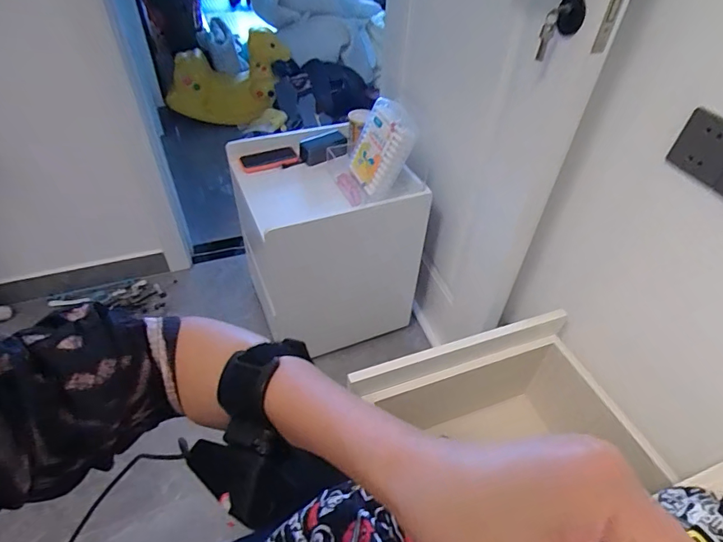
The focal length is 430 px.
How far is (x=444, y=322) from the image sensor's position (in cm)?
124.9

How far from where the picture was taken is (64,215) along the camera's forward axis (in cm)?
131.9

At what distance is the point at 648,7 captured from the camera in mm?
627

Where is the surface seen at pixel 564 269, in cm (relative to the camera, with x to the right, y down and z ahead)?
(42.9, -0.4, 91.3)

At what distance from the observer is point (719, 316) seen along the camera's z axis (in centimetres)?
72.6

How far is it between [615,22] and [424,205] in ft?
1.759

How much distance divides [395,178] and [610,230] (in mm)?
454

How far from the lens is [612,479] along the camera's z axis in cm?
13.9

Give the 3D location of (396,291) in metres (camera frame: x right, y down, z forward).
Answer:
(0.105, 0.063, 1.294)

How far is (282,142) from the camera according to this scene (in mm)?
1159

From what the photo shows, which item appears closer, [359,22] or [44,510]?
[44,510]

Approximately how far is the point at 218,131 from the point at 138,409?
222.7cm

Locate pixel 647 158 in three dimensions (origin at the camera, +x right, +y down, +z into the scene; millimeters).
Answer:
(475, -187, 716)

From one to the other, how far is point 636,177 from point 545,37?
0.956 ft

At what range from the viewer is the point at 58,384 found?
0.228 meters

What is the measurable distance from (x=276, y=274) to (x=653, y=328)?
3.158ft

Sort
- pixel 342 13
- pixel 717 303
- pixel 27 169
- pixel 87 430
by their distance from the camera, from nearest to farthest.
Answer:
pixel 87 430, pixel 717 303, pixel 27 169, pixel 342 13

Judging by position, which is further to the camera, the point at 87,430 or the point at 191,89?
the point at 191,89

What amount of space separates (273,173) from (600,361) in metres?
0.883

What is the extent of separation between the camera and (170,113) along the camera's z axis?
2139 mm

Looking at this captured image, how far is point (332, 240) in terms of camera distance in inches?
48.14

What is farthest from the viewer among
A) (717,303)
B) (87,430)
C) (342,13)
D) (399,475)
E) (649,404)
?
(342,13)

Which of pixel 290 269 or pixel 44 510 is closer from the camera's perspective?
pixel 44 510
